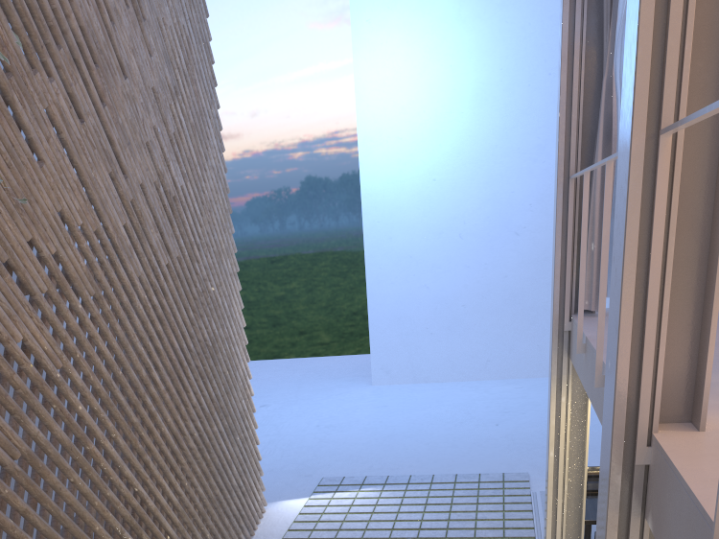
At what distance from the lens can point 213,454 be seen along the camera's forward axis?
13.5 feet

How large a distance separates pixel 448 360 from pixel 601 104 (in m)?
6.66

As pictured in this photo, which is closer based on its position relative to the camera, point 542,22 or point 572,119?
point 572,119

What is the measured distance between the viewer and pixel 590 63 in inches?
130

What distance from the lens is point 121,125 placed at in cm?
338

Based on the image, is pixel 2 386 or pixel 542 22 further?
pixel 542 22

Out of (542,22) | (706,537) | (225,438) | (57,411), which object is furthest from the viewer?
(542,22)

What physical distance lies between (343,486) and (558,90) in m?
3.33

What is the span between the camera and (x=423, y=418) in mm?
7848

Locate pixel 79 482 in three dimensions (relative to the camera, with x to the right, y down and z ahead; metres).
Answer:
(-0.88, 0.63, 2.39)

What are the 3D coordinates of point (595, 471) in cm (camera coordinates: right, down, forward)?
(136, 109, 447)

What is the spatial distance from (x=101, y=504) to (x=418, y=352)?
733 centimetres

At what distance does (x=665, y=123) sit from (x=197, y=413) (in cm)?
297

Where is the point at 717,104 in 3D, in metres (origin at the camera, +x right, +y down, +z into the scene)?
(0.41, -0.17, 1.07)

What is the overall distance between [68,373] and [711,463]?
75.9 inches

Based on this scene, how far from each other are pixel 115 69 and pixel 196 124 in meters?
1.26

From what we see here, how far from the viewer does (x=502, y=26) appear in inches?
369

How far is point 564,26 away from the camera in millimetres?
3253

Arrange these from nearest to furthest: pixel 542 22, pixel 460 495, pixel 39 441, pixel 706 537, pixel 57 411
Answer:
pixel 706 537 → pixel 39 441 → pixel 57 411 → pixel 460 495 → pixel 542 22

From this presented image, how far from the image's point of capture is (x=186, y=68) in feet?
15.0

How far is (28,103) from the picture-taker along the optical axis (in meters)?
2.56

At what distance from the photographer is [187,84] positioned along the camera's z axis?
4.61 m

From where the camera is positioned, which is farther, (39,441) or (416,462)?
(416,462)
